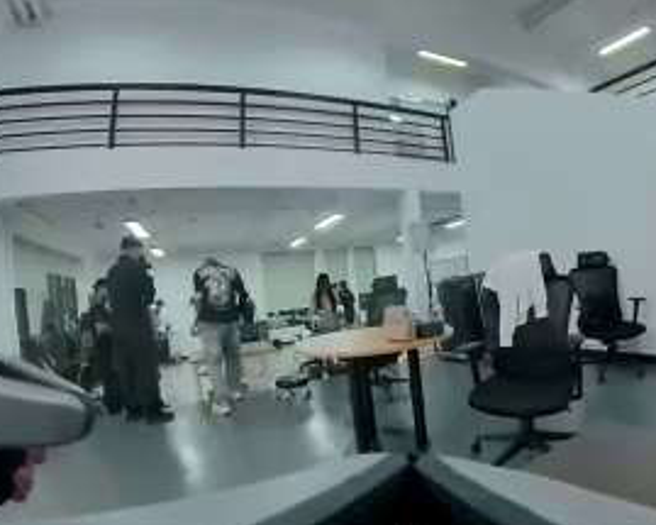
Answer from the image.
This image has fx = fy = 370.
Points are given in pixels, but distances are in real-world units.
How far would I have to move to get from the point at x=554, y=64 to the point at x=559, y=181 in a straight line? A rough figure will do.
About 505 cm.
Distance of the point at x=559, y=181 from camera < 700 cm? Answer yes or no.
Yes
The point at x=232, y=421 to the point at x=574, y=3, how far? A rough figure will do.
roughly 828 cm
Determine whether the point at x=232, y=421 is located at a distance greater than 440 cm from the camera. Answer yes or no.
No
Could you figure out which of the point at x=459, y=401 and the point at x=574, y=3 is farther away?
That would be the point at x=574, y=3.
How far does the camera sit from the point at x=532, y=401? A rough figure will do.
It's 148 cm away.
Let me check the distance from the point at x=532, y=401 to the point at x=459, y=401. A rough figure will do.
I get 153 cm.
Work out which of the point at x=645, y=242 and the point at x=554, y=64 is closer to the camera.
The point at x=645, y=242.
